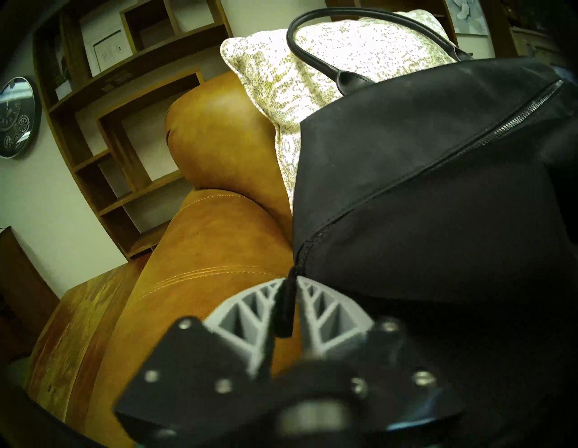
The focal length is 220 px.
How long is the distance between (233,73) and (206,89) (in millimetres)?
83

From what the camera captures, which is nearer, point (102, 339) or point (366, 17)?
point (366, 17)

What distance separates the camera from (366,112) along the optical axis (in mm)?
174

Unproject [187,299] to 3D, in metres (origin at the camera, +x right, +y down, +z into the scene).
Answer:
(-0.091, 0.070, 0.191)

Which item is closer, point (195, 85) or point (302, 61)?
point (302, 61)

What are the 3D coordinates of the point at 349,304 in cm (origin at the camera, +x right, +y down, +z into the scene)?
(2.6, 3.4, 9.0)

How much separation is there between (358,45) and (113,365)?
1.446 feet

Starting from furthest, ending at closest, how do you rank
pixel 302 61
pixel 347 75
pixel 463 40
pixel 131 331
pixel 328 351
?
1. pixel 463 40
2. pixel 302 61
3. pixel 347 75
4. pixel 131 331
5. pixel 328 351

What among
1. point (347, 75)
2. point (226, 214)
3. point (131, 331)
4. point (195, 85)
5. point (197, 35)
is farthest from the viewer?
point (195, 85)

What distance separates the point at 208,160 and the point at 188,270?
0.338 m

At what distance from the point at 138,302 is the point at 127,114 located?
56.61 inches

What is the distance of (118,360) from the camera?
0.467 ft

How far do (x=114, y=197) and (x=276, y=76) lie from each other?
1.535m

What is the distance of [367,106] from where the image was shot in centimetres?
17.5

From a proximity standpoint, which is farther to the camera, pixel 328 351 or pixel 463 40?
pixel 463 40

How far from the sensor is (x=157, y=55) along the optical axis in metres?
0.996

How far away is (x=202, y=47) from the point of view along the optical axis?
1147mm

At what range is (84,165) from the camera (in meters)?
1.017

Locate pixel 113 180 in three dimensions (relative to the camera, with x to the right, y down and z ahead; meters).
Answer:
(-1.154, -0.279, 1.318)

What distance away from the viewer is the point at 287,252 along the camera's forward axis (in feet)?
1.092

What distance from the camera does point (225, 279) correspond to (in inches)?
8.49

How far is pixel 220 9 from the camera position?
94.4 centimetres

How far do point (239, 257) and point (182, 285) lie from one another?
0.222 ft
